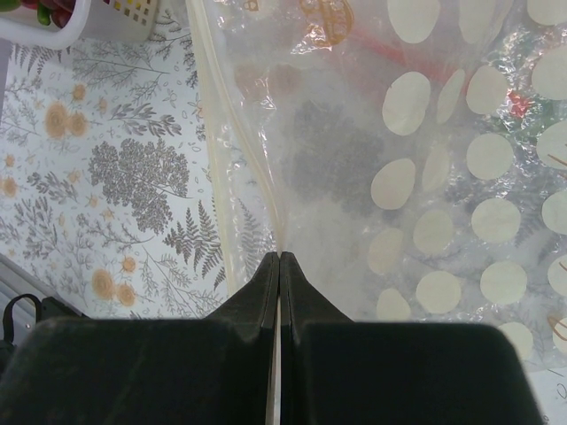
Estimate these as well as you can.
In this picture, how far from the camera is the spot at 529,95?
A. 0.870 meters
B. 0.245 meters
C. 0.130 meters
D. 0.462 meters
B
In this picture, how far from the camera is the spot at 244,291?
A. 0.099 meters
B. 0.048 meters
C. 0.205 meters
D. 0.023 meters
A
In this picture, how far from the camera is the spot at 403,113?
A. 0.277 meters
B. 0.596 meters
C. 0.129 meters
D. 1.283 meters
A
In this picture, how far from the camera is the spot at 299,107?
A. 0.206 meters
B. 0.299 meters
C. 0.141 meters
B
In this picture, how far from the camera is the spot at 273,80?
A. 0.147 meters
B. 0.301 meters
B
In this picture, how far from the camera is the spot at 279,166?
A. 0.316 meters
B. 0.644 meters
A
